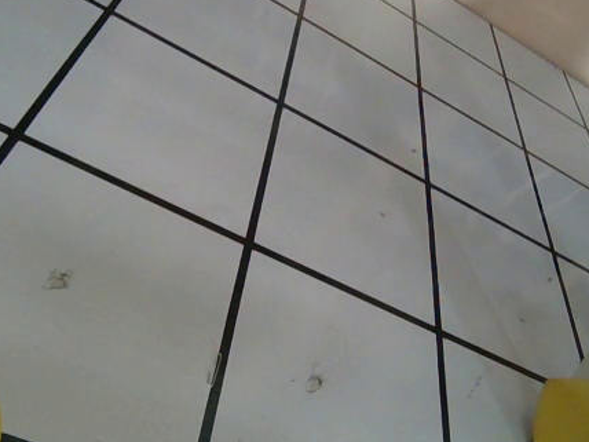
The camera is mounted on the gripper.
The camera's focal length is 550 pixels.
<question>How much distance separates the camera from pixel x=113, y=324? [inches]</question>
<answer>6.9 inches</answer>
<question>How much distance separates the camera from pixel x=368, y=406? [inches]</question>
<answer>8.3 inches</answer>
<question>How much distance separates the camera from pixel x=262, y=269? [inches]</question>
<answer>8.8 inches</answer>
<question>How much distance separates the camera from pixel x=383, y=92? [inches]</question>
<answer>14.1 inches</answer>
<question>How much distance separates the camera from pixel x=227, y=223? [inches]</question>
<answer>8.9 inches</answer>
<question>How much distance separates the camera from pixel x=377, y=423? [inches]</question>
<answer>8.3 inches</answer>
